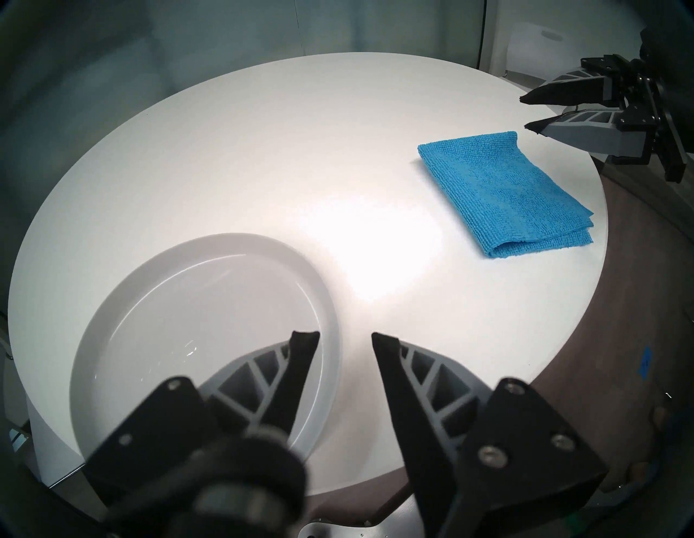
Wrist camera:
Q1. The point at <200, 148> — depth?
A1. I'd say 35.1cm.

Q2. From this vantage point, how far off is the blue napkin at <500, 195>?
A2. 21.8cm.

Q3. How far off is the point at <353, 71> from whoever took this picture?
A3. It's 51.5cm away.

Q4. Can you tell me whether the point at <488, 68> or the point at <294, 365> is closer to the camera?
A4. The point at <294, 365>, I think.

